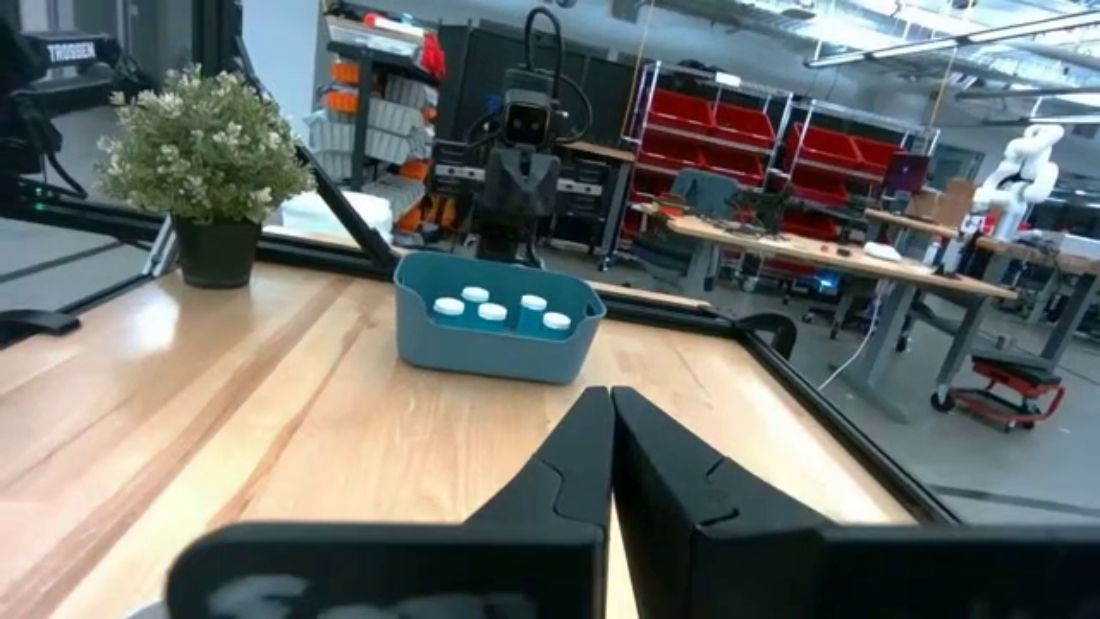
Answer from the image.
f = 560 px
Q1. I'm about to grab the teal bin. How wide is it?
A1. 7.2 in wide.

Q2. Quick one: depth of the teal bin?
A2. I'd say 20.0 in.

Q3. What's the range from the camera to the larger white cap at (x=475, y=294)?
A3. I'd say 21.9 in.

